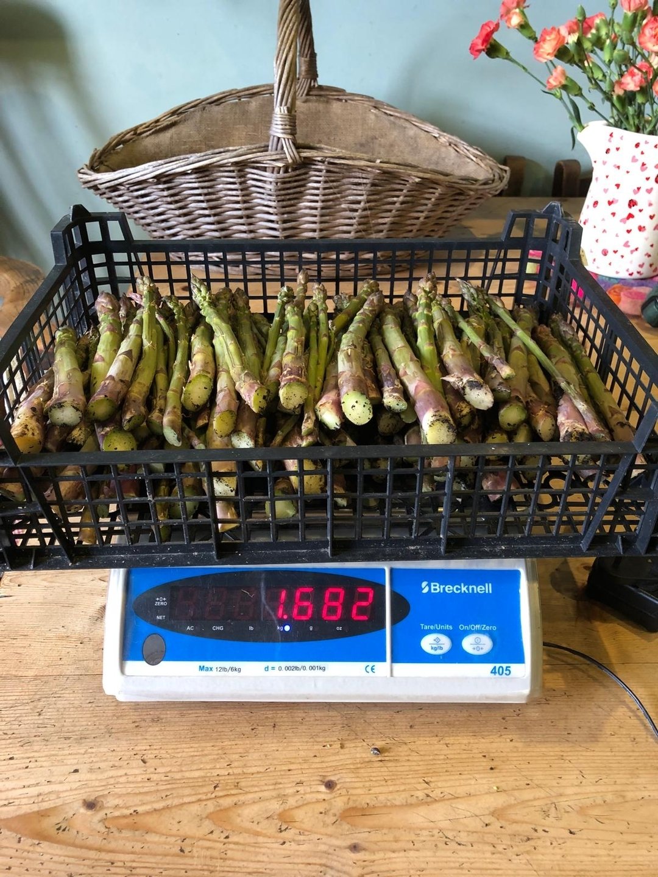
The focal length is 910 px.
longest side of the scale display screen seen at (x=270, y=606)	15.1 centimetres.
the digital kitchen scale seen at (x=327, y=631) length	23.6 centimetres.
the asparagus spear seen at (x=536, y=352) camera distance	56.0 centimetres.
